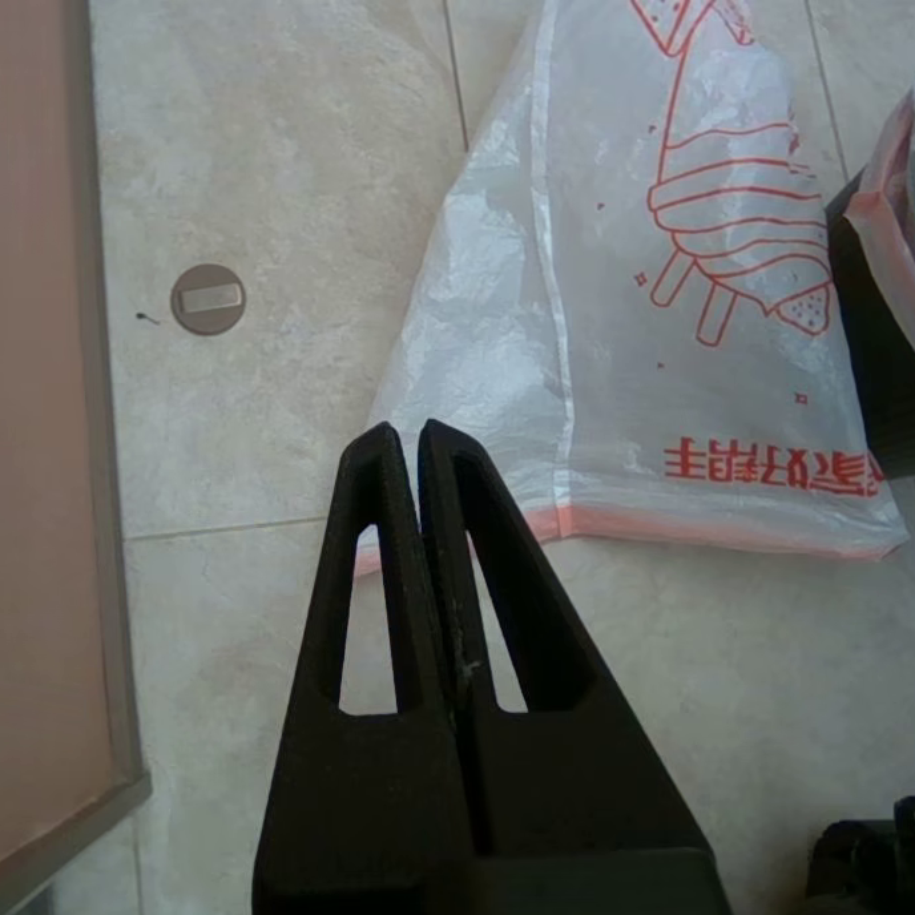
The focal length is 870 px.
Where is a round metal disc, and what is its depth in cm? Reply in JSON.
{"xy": [206, 301], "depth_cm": 69.7}
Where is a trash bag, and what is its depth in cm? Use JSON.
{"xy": [625, 347], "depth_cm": 57.6}
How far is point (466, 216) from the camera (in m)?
0.596
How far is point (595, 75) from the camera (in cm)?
54.0
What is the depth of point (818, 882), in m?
0.569
